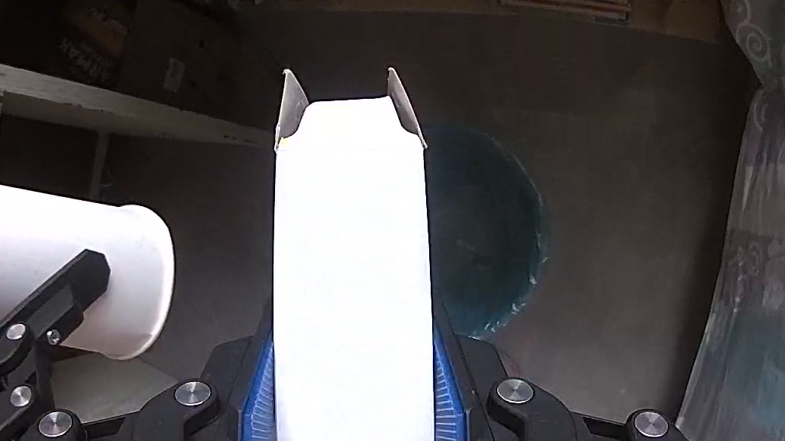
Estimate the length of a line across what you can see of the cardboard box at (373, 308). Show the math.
Physical size ≈ 3.4 cm
Edges: (274, 310), (431, 308)
Apparent size = √((431 − 274)² + (310 − 308)²) = 157 px
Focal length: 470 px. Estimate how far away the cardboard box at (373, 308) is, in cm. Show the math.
Distance from the camera = focal length × physical size / apparent size = 470 × 3.4 / 157 = 10.2 cm
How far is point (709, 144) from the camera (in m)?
0.578
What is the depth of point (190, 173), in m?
0.955
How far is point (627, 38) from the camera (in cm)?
63.6
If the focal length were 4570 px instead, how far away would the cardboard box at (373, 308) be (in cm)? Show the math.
Distance from the camera = focal length × physical size / apparent size = 4570 × 3.4 / 157 = 99.0 cm
